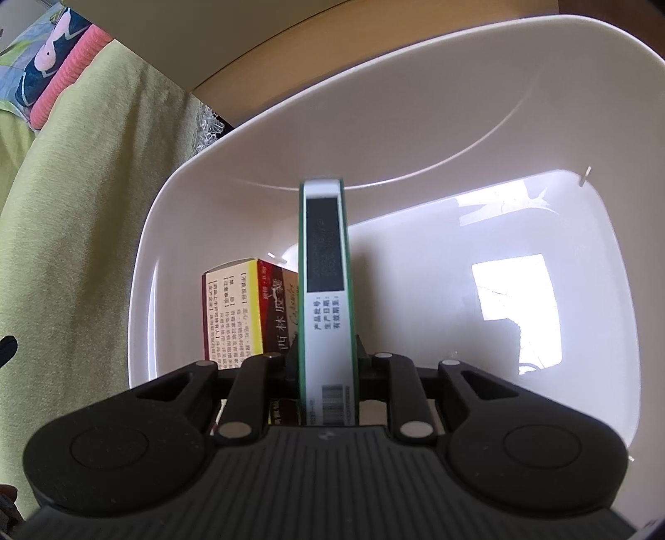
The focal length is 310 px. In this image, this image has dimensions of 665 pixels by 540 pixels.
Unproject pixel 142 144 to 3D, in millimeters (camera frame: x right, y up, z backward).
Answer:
(-247, 166, -345)

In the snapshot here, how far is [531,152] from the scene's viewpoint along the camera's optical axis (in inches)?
5.58

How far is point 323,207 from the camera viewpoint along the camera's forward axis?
0.107 m

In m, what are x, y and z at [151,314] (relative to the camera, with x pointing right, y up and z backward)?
(-0.094, -0.026, -0.149)

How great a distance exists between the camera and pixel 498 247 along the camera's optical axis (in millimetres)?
163

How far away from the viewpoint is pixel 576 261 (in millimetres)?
137

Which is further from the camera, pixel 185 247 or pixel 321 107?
pixel 185 247

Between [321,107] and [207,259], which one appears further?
[207,259]

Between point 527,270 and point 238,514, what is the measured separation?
0.179 meters

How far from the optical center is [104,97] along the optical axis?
0.285 meters

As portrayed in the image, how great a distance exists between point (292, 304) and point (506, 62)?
163 millimetres

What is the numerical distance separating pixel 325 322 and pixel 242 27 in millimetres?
263

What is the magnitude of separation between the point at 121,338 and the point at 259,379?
287mm

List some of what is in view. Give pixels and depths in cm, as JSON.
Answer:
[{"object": "green box", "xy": [324, 270], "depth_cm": 9.8}, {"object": "tray wall", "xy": [415, 124], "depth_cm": 13.3}, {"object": "yellow box", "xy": [245, 307], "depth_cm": 15.0}]

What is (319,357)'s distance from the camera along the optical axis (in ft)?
0.287

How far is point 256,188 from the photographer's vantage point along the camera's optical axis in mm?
168

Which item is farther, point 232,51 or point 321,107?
point 232,51

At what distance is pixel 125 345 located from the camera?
0.913 ft
